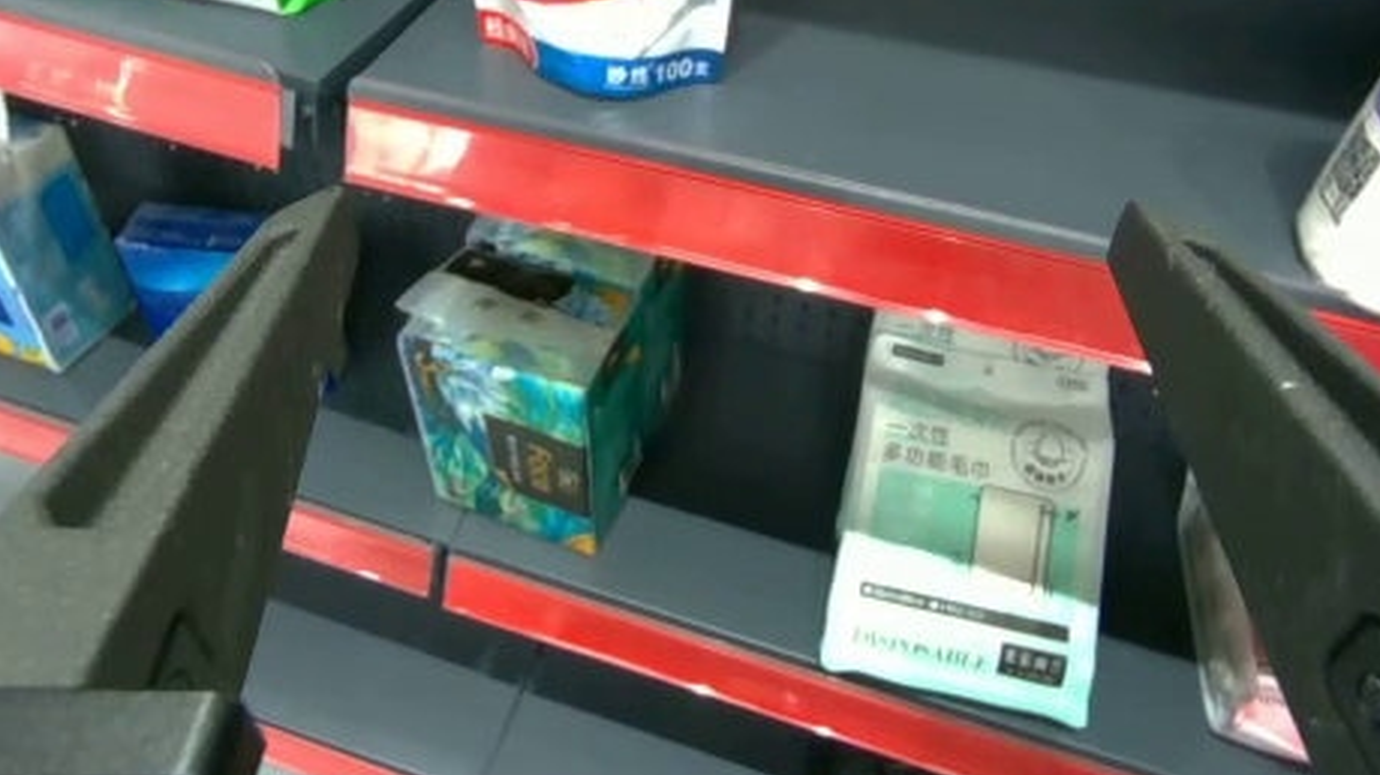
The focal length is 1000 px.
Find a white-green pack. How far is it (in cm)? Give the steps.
Pixel: (963, 599)
Opposite edges: (843, 498), (1104, 539)
Size in pixels = sqrt((1104 - 843)^2 + (539 - 498)^2) = 264 px
Physical size: about 17.0 cm
Depth = focal length * physical size / size in pixels = 1000 * 17.0 / 264 = 64.4 cm
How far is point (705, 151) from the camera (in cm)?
41.0
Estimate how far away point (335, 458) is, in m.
0.726
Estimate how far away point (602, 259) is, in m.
0.650
